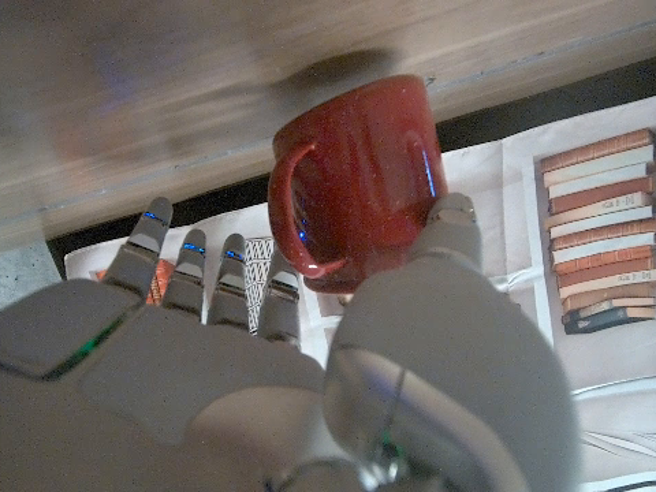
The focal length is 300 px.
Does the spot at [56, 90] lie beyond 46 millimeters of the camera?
yes
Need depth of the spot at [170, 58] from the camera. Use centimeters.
8.8 centimeters
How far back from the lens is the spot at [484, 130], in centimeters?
48.8 centimeters
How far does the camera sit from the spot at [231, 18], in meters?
0.081 meters
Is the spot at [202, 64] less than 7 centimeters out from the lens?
no
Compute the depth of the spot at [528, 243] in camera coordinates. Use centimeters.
49.5 centimeters
